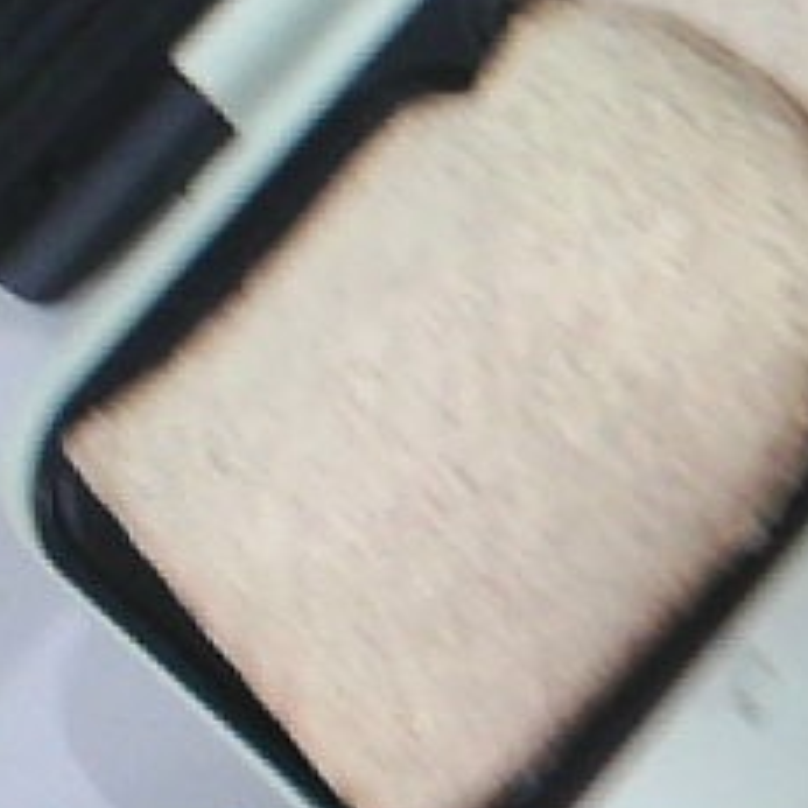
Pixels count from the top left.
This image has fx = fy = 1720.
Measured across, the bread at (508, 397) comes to 133 millimetres.
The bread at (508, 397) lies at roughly 288 millimetres from the camera.
